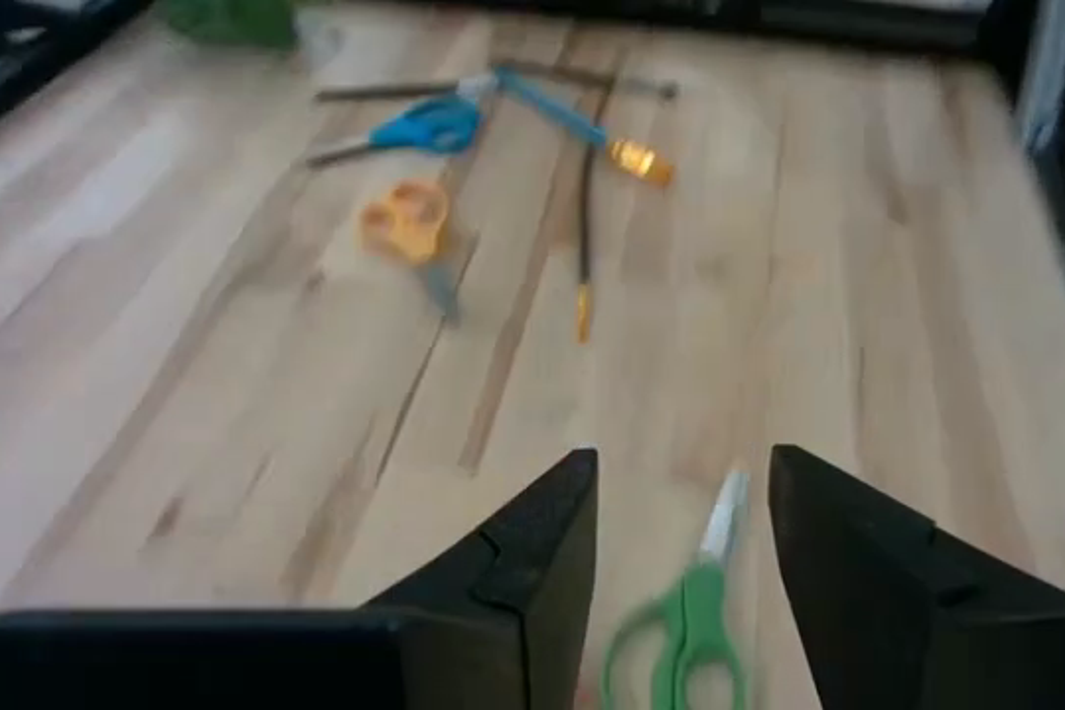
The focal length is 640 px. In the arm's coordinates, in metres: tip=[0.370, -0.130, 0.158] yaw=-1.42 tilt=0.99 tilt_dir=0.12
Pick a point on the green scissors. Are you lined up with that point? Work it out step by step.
Green scissors: at (679, 622)
Going straight down, the gripper lands at: (635, 674)
Gap right in the picture ≈ 0.017 m
Gap up in the picture ≈ 0.019 m
Picture right, in the arm's axes = (cos(yaw), sin(yaw)) = (cos(-1.42), sin(-1.42)) = (0.150, -0.989)
Picture up, in the arm's axes = (-sin(yaw), cos(yaw)) = (0.989, 0.150)
Move = gap right * picture right + gap up * picture up = 0.017 * (0.150, -0.989) + 0.019 * (0.989, 0.150) = (0.021, -0.014) m
New position = tip + move = (0.370, -0.130) + (0.021, -0.014) = (0.391, -0.144) m
Length of the move = sqrt(0.021^2 + (-0.014)^2) = 0.025 m
Lined up (within 0.02 m)? 0.025 >= 0.02, so no
